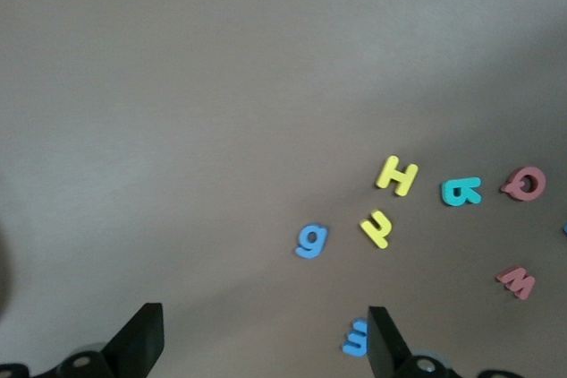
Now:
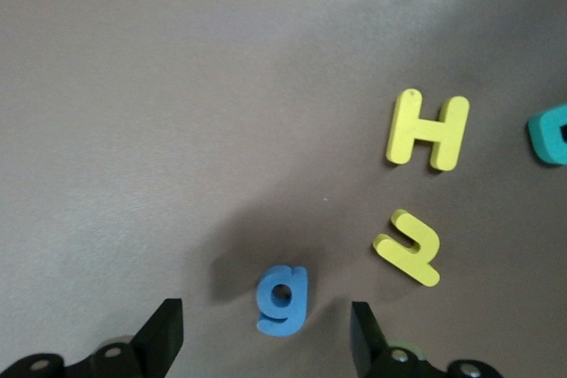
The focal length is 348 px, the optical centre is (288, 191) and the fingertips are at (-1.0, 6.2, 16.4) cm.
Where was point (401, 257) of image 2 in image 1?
[372, 231]
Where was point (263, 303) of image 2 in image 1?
[302, 239]
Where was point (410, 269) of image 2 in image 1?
[374, 238]
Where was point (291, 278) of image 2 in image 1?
[318, 230]
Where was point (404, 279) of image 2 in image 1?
[371, 242]
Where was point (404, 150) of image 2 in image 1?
[385, 182]
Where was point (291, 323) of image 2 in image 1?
[313, 252]
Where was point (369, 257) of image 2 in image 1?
[357, 228]
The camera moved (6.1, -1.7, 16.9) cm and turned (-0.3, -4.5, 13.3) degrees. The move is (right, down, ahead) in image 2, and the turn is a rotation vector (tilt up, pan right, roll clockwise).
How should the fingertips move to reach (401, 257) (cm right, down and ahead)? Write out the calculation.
In image 1: (372, 231)
Lens distortion: small
Corrected for the turn = (372, 231) rotated by (0.3, 4.5, -13.3) degrees = (408, 206)
Shift in y = 206 − 257 = -51 px
Pixels from centre = 206 − 191 = 15 px
Depth = (focal length × move down − pixels from centre × move ahead) ÷ shift = (348 × (-1.7) − 15 × 16.9) ÷ (-51) = (-591.6 − 253.5) ÷ (-51) = -845.1 ÷ (-51) = 16.6 cm
Right of the camera = (x − centre x) × depth ÷ focal length = (401 − 288) × 16.6 ÷ 348 = 5.4 cm
Down from the camera = (y − centre y) × depth ÷ focal length = (257 − 191) × 16.6 ÷ 348 = 3.1 cm
Offset = (right, down, depth) − fingertips = (5.4, 3.1, 16.6) − (-1.0, 6.2, 16.4) = (6.4, -3.1, 0.2) cm
Between the fingers? no
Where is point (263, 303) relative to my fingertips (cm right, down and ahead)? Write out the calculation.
In image 1: (302, 239)
Lens distortion: small
Corrected for the turn = (302, 239) rotated by (0.3, 4.5, -13.3) degrees = (340, 230)
Shift in x = 340 − 263 = 77 px
Pixels from centre = 340 − 288 = 52 px
Depth = (focal length × move right − pixels from centre × move ahead) ÷ shift = (348 × 6.1 − 52 × 16.9) ÷ 77 = (2122.8 − 878.8) ÷ 77 = 1244 ÷ 77 = 16.2 cm
Right of the camera = (x − centre x) × depth ÷ focal length = (263 − 288) × 16.2 ÷ 348 = -1.2 cm
Down from the camera = (y − centre y) × depth ÷ focal length = (303 − 191) × 16.2 ÷ 348 = 5.2 cm
Offset = (right, down, depth) − fingertips = (-1.2, 5.2, 16.2) − (-1.0, 6.2, 16.4) = (-0.2, -1.0, -0.2) cm
Between the fingers? maybe
